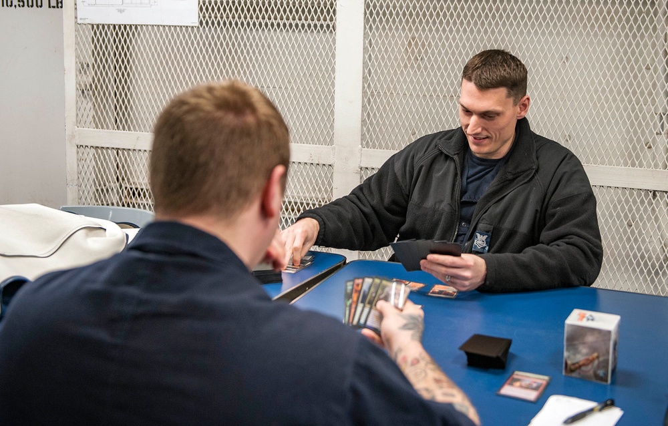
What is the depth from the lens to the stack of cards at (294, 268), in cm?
241.6
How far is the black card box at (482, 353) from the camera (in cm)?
157.6
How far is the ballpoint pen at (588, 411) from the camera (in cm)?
134.3
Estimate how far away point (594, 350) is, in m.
1.53
